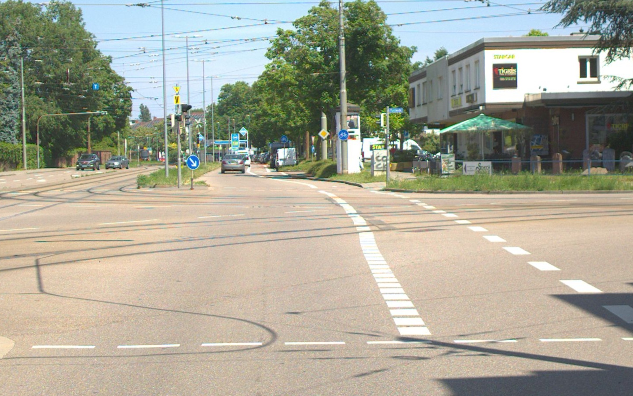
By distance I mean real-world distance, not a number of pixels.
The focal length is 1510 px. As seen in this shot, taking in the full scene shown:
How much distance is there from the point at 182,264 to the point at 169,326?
704 centimetres

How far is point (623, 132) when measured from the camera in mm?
69409

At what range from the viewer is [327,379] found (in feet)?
33.7

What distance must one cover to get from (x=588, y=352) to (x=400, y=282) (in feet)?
19.7

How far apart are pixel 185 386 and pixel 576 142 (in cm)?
6199

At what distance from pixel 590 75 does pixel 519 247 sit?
5518 centimetres

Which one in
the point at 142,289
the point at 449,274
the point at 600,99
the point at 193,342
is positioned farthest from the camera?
the point at 600,99

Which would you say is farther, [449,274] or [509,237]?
[509,237]

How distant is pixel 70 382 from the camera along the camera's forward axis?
10.2m

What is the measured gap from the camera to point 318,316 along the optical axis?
13.9 m

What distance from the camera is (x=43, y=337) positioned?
41.0 feet

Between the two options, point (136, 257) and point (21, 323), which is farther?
point (136, 257)

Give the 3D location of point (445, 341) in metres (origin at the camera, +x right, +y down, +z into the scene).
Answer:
(1.04, 1.14, 12.16)

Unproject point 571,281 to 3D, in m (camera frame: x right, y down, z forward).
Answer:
(2.92, 0.94, 17.36)

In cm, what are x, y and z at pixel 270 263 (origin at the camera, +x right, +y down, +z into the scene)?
(-62, 88, 2026)

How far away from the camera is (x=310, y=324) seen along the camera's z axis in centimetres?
1359

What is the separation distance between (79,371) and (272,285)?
21.5ft

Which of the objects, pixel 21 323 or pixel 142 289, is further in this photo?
pixel 142 289

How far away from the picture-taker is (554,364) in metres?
10.9

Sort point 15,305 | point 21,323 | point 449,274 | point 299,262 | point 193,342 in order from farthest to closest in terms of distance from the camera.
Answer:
1. point 299,262
2. point 449,274
3. point 15,305
4. point 21,323
5. point 193,342

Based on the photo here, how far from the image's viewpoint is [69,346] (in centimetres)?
1201

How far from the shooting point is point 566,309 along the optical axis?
14.3m

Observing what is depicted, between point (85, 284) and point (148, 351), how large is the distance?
583 cm
